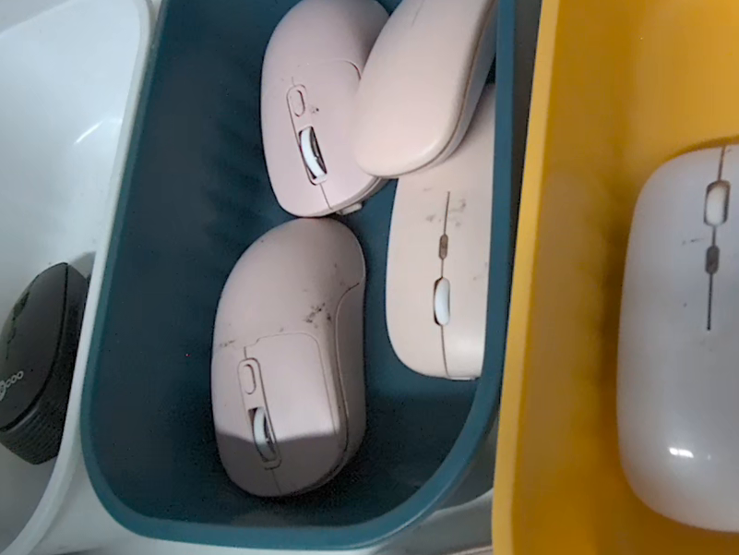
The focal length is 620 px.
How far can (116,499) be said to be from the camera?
8.75 inches

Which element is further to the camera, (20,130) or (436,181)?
(20,130)

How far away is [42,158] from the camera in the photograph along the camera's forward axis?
1.360 ft

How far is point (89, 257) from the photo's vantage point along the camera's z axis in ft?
1.291

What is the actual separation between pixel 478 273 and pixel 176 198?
0.441ft

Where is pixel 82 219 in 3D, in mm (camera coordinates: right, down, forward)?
(-156, -29, 407)

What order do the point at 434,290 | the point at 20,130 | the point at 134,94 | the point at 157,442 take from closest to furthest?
the point at 434,290
the point at 157,442
the point at 134,94
the point at 20,130

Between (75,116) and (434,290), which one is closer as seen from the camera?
(434,290)

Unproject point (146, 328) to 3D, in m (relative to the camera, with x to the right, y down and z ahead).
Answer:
(-0.080, 0.019, 0.262)

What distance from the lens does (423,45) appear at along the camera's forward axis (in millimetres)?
235

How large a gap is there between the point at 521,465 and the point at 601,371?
51 mm

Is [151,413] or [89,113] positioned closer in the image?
[151,413]

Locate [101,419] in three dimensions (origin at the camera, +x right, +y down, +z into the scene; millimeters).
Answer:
(-89, 47, 242)

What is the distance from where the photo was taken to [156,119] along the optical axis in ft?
0.923

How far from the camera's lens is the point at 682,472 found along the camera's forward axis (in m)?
0.158

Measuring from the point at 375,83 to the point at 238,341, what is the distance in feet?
0.344

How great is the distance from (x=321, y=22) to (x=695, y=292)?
19.5 centimetres

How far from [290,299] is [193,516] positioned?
7.6 centimetres

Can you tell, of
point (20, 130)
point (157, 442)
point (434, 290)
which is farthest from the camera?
point (20, 130)

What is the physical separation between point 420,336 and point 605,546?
0.305ft

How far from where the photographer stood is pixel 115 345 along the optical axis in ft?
0.829

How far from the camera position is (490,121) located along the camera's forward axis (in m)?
0.226

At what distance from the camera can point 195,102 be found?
294 mm
